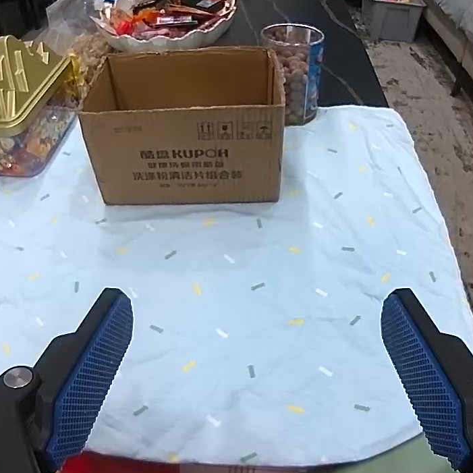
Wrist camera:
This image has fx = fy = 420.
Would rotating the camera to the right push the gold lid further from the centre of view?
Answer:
yes
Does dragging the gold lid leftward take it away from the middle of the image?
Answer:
yes
